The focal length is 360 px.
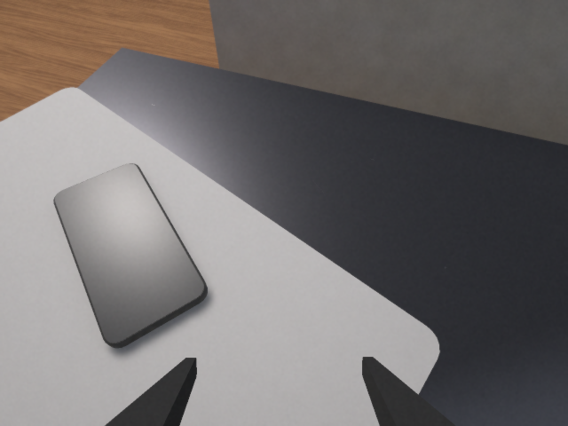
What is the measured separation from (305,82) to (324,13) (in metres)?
0.14

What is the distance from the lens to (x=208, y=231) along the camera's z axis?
30.8 cm

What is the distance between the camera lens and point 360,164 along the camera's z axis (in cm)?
35.4

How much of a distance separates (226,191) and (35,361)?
0.622 ft

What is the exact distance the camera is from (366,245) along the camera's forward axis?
30.2cm

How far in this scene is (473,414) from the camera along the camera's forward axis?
230 millimetres

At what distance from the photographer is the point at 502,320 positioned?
26.5 cm

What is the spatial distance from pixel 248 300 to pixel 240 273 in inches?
0.91

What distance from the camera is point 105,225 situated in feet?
0.99

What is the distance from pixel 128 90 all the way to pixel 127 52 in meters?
0.08

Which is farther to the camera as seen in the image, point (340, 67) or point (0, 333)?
point (340, 67)

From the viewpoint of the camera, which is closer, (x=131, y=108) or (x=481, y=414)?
(x=481, y=414)

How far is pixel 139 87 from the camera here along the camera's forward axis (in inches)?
16.66

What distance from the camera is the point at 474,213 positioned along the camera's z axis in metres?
0.32

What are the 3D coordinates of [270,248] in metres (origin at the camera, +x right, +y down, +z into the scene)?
(-0.011, 0.030, 0.299)

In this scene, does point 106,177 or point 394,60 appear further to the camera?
point 394,60

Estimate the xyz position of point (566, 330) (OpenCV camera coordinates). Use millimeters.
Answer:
(204, 85, 261)

